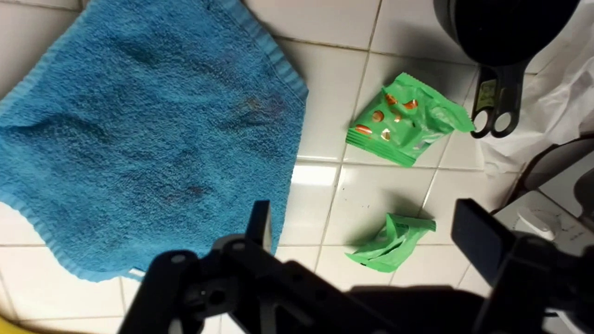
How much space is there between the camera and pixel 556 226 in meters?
0.338

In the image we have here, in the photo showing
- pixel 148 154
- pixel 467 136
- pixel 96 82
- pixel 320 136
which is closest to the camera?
pixel 96 82

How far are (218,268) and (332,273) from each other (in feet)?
1.129

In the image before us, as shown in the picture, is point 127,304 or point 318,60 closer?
point 318,60

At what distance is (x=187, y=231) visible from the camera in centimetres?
33.4

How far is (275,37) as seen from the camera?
0.910ft

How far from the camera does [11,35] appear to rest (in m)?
0.247

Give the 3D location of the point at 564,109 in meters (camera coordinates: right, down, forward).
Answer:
(0.245, -0.055, 0.314)

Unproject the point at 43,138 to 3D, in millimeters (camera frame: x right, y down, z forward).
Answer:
(-204, -25, 271)

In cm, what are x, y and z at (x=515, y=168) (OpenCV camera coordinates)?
(24.6, -0.1, 38.7)

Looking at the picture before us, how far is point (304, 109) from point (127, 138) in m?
0.148

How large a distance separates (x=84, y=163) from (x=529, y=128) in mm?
401

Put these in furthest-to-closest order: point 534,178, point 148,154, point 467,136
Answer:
point 534,178 → point 467,136 → point 148,154

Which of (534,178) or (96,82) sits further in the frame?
(534,178)

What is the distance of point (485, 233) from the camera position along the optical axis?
0.132 m

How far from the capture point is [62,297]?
38.0cm

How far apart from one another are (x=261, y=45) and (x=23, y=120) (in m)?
0.196

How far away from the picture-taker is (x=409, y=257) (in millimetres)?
442

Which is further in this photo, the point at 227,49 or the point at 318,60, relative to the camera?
the point at 318,60

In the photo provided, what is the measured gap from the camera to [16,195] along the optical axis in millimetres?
298

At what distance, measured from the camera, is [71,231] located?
11.94 inches

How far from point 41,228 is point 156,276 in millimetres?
284

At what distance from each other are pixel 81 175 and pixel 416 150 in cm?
29.7
